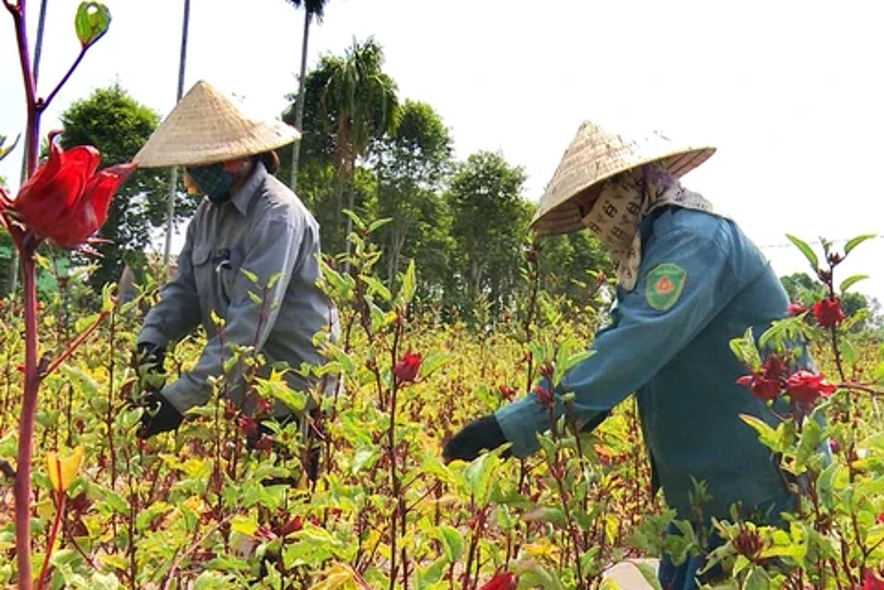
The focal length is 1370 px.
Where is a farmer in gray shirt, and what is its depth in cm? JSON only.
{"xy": [234, 262], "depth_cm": 362.6}
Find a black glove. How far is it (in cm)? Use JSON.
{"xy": [476, 439], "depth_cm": 256.6}
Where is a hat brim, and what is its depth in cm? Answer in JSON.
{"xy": [588, 194], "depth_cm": 292.3}
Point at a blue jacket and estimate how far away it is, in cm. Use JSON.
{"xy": [680, 362], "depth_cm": 288.4}
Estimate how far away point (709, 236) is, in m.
2.706
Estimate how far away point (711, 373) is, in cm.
285.3
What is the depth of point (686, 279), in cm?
263.8
